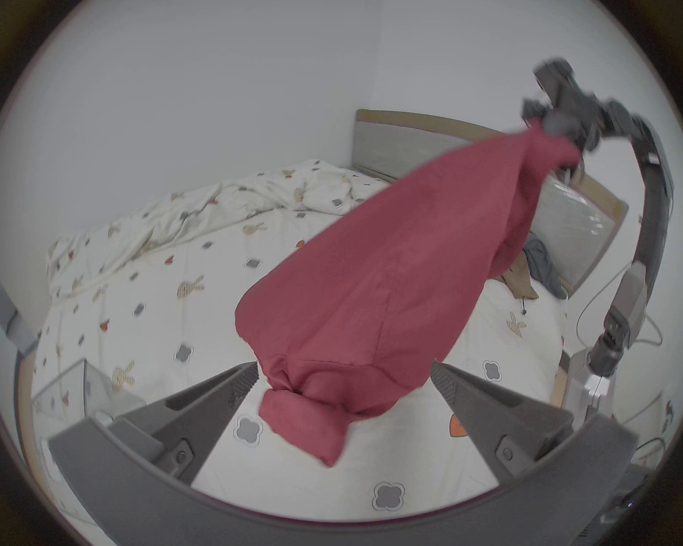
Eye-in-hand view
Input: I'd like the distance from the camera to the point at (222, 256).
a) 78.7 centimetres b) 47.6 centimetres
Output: b)
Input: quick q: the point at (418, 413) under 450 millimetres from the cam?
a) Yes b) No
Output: a)
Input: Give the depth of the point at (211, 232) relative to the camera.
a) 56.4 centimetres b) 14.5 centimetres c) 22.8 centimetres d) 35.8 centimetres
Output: a)
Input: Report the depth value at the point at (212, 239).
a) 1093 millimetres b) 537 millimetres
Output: b)
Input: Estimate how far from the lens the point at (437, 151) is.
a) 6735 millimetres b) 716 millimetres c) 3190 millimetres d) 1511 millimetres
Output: b)
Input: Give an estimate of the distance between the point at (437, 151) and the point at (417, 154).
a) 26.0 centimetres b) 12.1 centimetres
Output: b)
